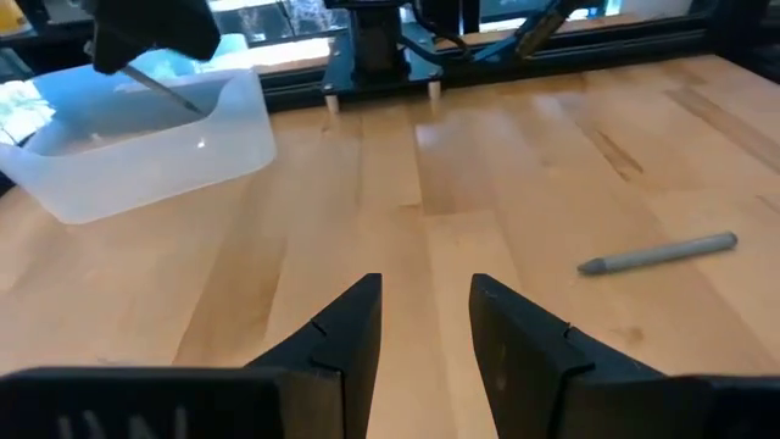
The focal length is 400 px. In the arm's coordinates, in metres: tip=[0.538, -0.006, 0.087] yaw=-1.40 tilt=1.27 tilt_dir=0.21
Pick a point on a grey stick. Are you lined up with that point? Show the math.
Grey stick: pixel (616, 262)
Going straight down, the gripper lands at: (444, 435)
Offset right in the picture ~ 0.101 m
Offset up in the picture ~ 0.080 m
Picture right, in the arm's axes = (cos(yaw), sin(yaw)) = (cos(-1.40), sin(-1.40)) = (0.170, -0.985)
Picture up, in the arm's axes = (-sin(yaw), cos(yaw)) = (0.985, 0.170)
Move = offset right * picture right + offset up * picture up = 0.101 * (0.170, -0.985) + 0.080 * (0.985, 0.170) = (0.096, -0.086) m
Goal = tip + move = (0.538, -0.006) + (0.096, -0.086) = (0.634, -0.092) m
Distance to move = sqrt(0.096**2 + (-0.086)**2) = 0.129 m
Lined up (within 0.02 m)? 0.129 >= 0.02, so no
